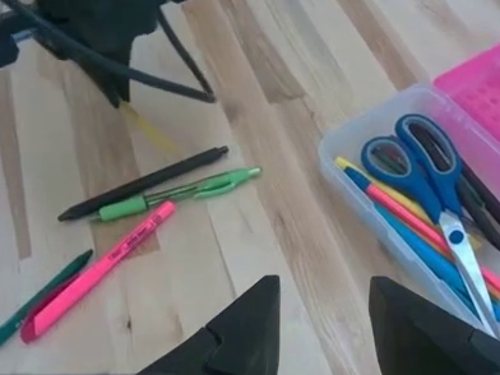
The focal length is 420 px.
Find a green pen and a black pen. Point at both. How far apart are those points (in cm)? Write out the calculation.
Green pen: pixel (216, 185), depth ≈ 34.3 cm
Black pen: pixel (202, 160), depth ≈ 35.4 cm
Offset in the image plane ≈ 2.7 cm
Depth offset = 35.4 − 34.3 = 1.1 cm
Total distance = √(offset in the image plane² + depth offset²) = √(2.7² + 1.1²) = 2.9 cm
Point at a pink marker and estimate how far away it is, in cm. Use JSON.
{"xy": [46, 318], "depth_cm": 27.8}
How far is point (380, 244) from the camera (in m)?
0.334
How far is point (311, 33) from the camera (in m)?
0.452
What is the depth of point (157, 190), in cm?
34.2
